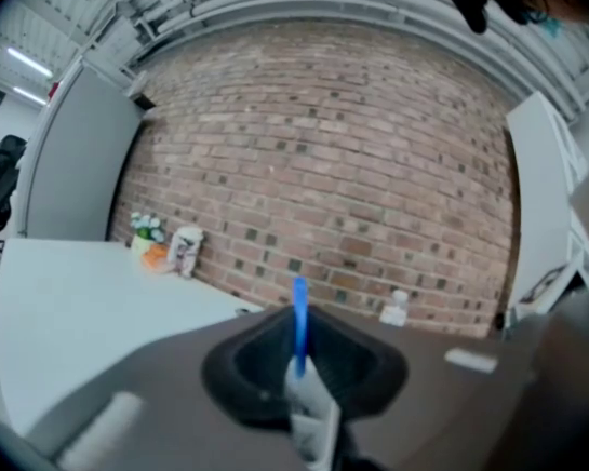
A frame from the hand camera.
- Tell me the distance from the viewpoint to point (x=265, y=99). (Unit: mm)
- Around 579 mm.
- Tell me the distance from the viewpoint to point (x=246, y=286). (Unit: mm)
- Around 562 mm.
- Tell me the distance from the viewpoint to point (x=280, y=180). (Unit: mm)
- Around 555 mm.
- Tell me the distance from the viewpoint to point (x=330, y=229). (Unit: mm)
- Around 524 mm.
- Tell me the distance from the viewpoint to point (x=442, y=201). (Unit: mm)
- Around 463 mm.
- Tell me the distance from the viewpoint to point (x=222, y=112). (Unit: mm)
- Around 613 mm.
